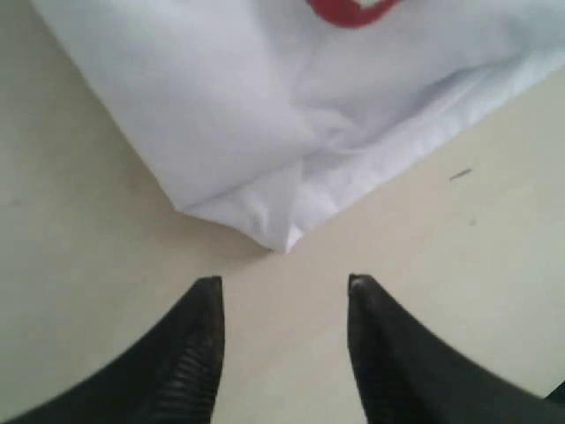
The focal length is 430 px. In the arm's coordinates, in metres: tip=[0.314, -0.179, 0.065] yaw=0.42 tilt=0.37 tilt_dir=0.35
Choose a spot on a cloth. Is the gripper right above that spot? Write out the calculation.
Cloth: pixel (267, 114)
Where the gripper would land: (230, 220)
Error right in the image ≈ 0.012 m
Error up in the image ≈ 0.043 m
Image right, in the arm's axes = (cos(yaw), sin(yaw)) = (cos(0.42), sin(0.42)) = (0.913, 0.408)
Image up, in the arm's axes = (-sin(yaw), cos(yaw)) = (-0.408, 0.913)
Move = error right · image right + error up · image up = 0.012 · (0.913, 0.408) + 0.043 · (-0.408, 0.913) = (-0.007, 0.044) m
New position = tip + move = (0.314, -0.179) + (-0.007, 0.044) = (0.307, -0.135) m
Length of the move = √((-0.007)² + 0.044²) = 0.045 m
Lined up (within 0.02 m)? 0.045 ≥ 0.02, so no
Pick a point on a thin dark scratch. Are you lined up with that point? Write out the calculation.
Thin dark scratch: pixel (468, 171)
Where the gripper would land: (230, 220)
Error right in the image ≈ 0.132 m
Error up in the image ≈ -0.001 m
Image right, in the arm's axes = (cos(yaw), sin(yaw)) = (cos(0.42), sin(0.42)) = (0.913, 0.408)
Image up, in the arm's axes = (-sin(yaw), cos(yaw)) = (-0.408, 0.913)
Move = error right · image right + error up · image up = 0.132 · (0.913, 0.408) + (-0.001) · (-0.408, 0.913) = (0.121, 0.053) m
New position = tip + move = (0.314, -0.179) + (0.121, 0.053) = (0.435, -0.126) m
Length of the move = √(0.121² + 0.053²) = 0.132 m
Lined up (within 0.02 m)? 0.132 ≥ 0.02, so no
